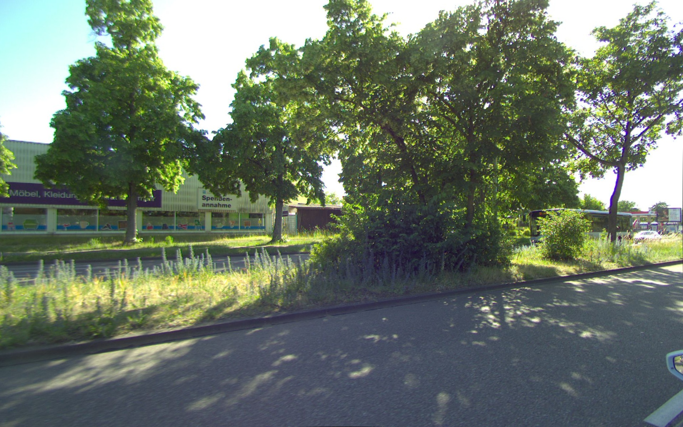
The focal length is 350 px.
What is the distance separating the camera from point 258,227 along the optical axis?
35748 millimetres

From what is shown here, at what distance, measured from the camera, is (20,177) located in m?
25.9

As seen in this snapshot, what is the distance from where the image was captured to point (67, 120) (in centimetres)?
1784

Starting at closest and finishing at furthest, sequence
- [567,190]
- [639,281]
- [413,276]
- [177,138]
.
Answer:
1. [413,276]
2. [639,281]
3. [177,138]
4. [567,190]

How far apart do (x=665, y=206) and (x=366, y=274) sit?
296 ft

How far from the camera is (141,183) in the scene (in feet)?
73.9

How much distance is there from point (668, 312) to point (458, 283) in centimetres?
342

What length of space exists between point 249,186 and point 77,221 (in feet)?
44.5

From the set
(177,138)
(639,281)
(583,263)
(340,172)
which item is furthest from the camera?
(340,172)

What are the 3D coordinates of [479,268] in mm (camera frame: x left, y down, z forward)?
(-3416, 1267, 8857)

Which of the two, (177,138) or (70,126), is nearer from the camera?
(70,126)

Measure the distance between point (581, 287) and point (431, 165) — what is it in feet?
14.5

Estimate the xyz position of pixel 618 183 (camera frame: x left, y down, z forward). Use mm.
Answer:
(-12632, -1464, 16149)

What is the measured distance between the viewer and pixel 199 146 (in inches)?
888

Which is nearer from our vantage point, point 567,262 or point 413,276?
point 413,276

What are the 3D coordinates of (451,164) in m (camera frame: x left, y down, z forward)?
(-2.61, -1.20, 8.55)

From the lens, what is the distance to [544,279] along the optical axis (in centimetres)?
895

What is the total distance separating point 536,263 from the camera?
10.1 m

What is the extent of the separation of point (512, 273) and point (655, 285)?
11.3 ft

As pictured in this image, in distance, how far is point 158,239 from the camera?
2660cm

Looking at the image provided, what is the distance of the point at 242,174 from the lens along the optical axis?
29.7m

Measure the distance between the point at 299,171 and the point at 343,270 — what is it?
2223cm

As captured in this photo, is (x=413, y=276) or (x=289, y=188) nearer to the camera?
(x=413, y=276)
